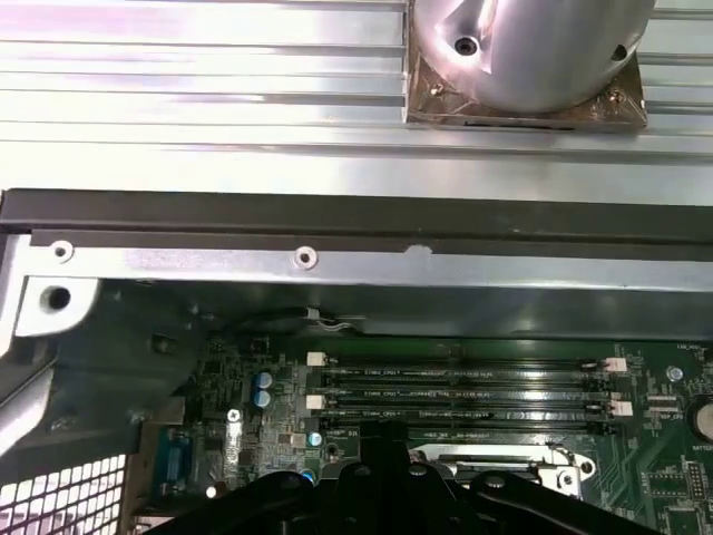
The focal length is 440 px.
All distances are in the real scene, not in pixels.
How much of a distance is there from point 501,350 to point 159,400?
0.165m

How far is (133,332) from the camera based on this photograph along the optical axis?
5.24 inches

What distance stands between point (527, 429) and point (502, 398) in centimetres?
1.9

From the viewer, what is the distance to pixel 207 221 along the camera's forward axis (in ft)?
0.299

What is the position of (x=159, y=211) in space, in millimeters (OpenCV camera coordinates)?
(-41, -13, 92)

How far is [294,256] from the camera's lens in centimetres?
9.0

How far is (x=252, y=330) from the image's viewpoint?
0.224 metres

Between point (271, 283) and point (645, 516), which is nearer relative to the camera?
point (271, 283)

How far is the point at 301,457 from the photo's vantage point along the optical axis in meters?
0.218

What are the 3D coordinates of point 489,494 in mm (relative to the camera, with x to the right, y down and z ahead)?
(33, 53, 105)

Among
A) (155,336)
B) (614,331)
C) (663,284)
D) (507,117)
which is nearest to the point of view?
(663,284)

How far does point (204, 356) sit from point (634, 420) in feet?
0.737

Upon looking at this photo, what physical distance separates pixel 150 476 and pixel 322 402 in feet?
0.278

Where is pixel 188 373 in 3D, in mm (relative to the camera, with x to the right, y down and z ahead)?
(-68, 42, 182)

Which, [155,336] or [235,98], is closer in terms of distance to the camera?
[155,336]

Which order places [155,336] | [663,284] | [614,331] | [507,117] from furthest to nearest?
[507,117] > [614,331] > [155,336] > [663,284]

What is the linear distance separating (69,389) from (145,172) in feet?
0.636

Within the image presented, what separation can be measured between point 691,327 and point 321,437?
0.586 feet

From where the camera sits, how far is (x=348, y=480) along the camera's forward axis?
109 millimetres

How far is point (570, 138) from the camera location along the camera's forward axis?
29.2 cm

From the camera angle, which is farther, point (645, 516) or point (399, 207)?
point (645, 516)

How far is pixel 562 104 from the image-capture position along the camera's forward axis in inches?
11.13

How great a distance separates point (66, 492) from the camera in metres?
0.145
